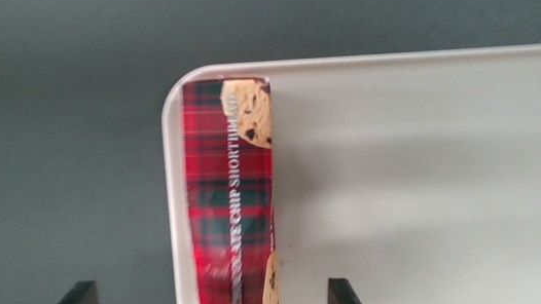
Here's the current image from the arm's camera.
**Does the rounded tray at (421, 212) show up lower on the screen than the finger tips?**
No

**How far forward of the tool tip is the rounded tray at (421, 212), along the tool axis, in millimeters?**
About 70 millimeters

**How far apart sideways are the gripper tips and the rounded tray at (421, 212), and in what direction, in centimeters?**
Right 11.9 centimeters

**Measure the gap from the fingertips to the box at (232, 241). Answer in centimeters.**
About 2.5 centimeters

